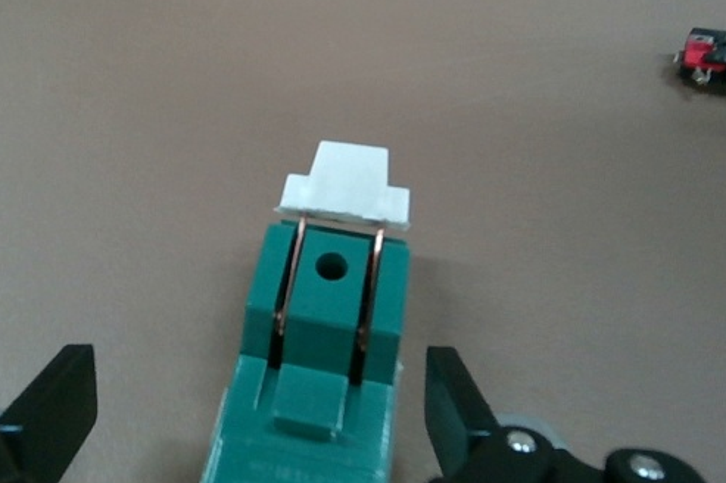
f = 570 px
**Lining up with the white toggle — what's the left/right and up/down move for the gripper? Roughly is fine.**
25 mm right; 55 mm up

**What's the along-axis gap between the gripper tips and the white toggle? Roughly is fine.**
~9 mm

